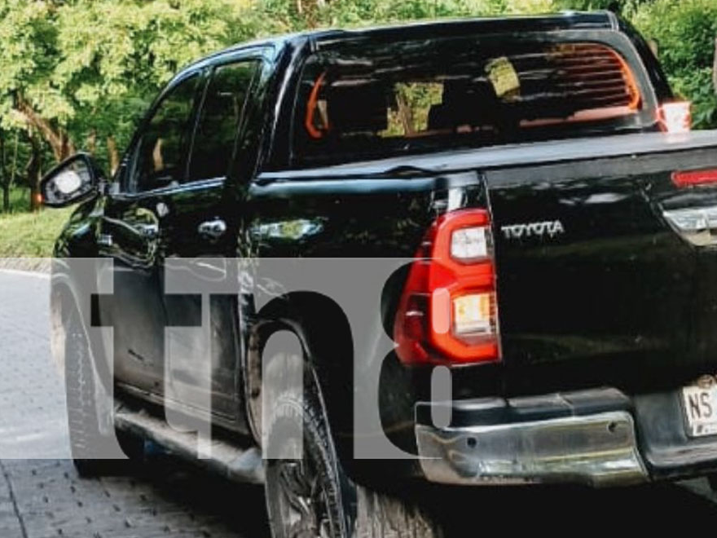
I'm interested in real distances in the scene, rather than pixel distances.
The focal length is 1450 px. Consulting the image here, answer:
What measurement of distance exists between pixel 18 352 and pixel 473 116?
902 cm

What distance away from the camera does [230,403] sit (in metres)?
5.54

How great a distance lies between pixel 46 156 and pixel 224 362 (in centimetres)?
4960

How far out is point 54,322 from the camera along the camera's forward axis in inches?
317

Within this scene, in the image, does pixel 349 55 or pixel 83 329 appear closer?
pixel 349 55

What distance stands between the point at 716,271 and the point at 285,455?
66.4 inches

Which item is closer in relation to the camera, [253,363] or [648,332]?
[648,332]

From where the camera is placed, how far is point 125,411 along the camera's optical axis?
7.12 m

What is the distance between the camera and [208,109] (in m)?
6.31

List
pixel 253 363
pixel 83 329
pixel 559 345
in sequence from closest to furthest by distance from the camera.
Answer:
pixel 559 345 → pixel 253 363 → pixel 83 329

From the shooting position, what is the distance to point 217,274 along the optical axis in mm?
5496

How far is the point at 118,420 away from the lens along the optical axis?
23.4ft

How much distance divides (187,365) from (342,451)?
1.59 meters

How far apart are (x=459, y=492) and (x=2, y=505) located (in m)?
3.70

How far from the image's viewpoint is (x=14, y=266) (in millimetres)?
27066

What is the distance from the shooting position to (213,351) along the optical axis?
5.67 metres

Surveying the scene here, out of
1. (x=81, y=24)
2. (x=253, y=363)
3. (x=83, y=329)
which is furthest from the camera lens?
(x=81, y=24)

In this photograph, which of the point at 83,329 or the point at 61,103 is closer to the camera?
the point at 83,329

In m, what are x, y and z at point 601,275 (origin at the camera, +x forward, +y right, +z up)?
(4.11, 0.70, -0.02)

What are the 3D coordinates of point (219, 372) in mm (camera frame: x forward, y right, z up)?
(5630, -532, -395)

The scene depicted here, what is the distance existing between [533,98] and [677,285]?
179cm

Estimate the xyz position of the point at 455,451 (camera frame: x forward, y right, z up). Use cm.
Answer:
(404, 27, -51)

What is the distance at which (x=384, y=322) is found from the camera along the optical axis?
4242 mm
